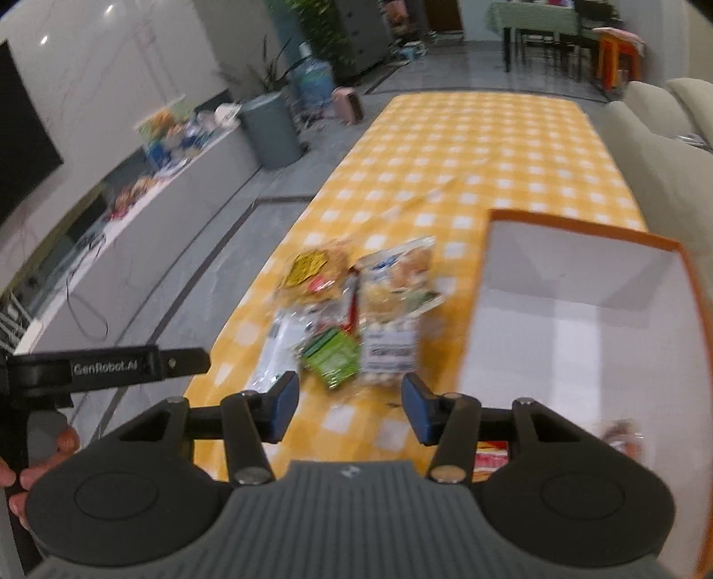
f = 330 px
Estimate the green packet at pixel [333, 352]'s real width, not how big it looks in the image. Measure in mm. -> 54 millimeters
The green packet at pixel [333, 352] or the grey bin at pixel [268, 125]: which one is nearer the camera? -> the green packet
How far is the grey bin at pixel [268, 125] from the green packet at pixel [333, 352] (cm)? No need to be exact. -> 156 centimeters
